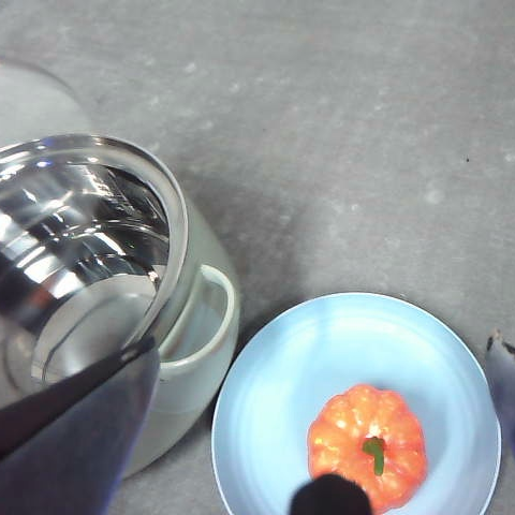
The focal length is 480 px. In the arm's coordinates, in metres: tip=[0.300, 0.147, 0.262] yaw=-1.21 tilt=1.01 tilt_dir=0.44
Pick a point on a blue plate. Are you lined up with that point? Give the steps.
Blue plate: at (337, 342)
Going straight down, the gripper lands at: (353, 487)
Gap right in the picture ~ -0.012 m
Gap up in the picture ~ 0.118 m
Picture right, in the arm's axes = (cos(yaw), sin(yaw)) = (cos(-1.21), sin(-1.21)) = (0.353, -0.936)
Picture up, in the arm's axes = (-sin(yaw), cos(yaw)) = (0.936, 0.353)
Move = gap right * picture right + gap up * picture up = -0.012 * (0.353, -0.936) + 0.118 * (0.936, 0.353) = (0.106, 0.053) m
Target = tip + move = (0.300, 0.147) + (0.106, 0.053) = (0.406, 0.200) m
Distance to move = sqrt(0.106**2 + 0.053**2) = 0.119 m
Lined up (within 0.02 m)? 0.119 >= 0.02, so no
